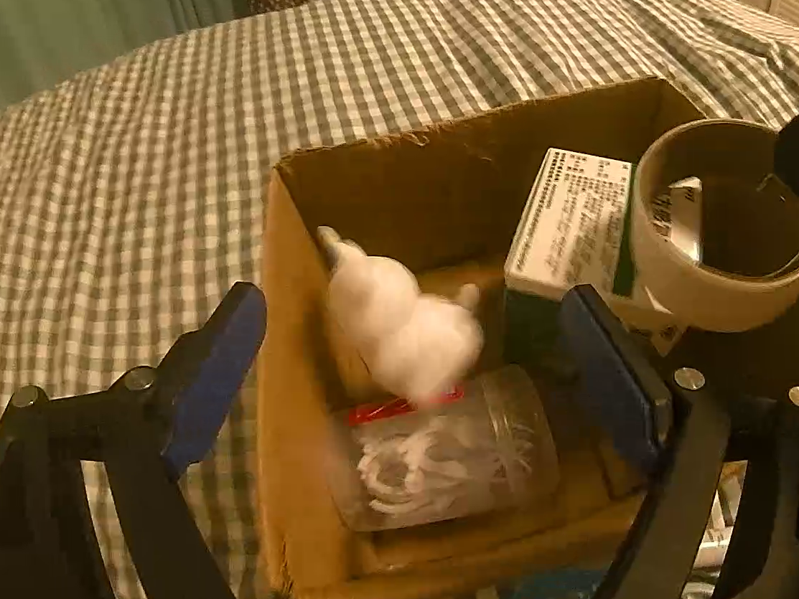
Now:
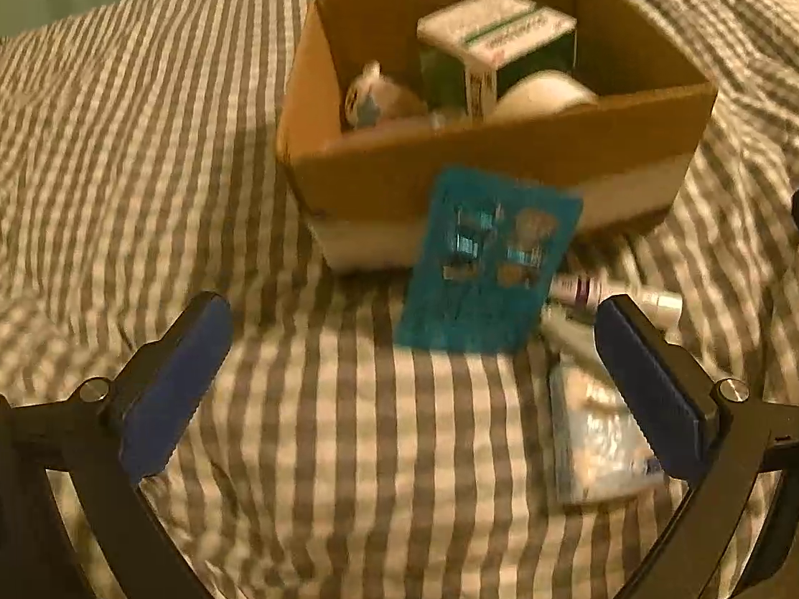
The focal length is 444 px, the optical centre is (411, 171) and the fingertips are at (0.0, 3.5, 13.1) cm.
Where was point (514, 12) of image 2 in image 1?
[584, 182]
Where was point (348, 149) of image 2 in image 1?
out of view
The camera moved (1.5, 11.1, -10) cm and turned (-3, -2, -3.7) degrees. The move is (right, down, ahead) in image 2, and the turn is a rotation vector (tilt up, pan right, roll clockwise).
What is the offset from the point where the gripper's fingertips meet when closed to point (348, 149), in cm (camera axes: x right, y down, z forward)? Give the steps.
Same point in image 1: out of view, so can't triangulate
Estimated depth ≈ 17.7 cm
Right of the camera = (x - centre x) * depth / focal length = (348 - 411) * 17.7 / 444 = -2.5 cm
Down from the camera = (y - centre y) * depth / focal length = (149 - 171) * 17.7 / 444 = -0.9 cm
Offset = (right, down, depth) - fingertips = (-2.5, -0.9, 17.7) - (0.0, 3.5, 13.1) = (-2.5, -4.4, 4.6) cm
Would closing now pinch that exact spot? no
